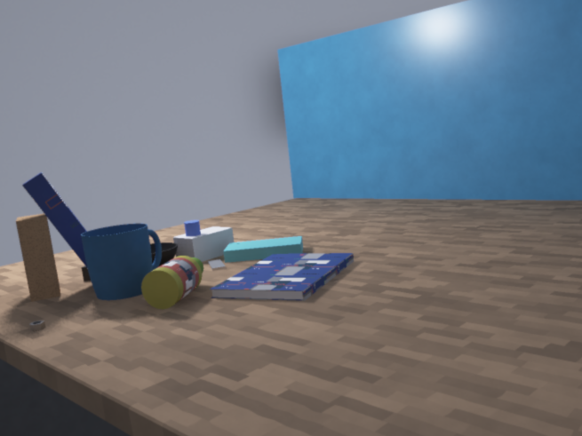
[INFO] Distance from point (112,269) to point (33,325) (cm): 14
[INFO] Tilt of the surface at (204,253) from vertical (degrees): 0
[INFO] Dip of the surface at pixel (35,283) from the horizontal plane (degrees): 90
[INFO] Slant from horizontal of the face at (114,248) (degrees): 89
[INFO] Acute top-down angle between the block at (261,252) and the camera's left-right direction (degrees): 3
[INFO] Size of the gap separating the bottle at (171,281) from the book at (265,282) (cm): 3
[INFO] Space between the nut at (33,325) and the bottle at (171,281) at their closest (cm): 13
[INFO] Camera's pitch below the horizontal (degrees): 9
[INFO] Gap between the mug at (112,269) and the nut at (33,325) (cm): 11
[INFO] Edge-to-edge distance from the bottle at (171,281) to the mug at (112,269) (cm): 3
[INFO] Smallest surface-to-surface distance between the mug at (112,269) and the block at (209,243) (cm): 9
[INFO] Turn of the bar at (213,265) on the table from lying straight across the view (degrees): 75
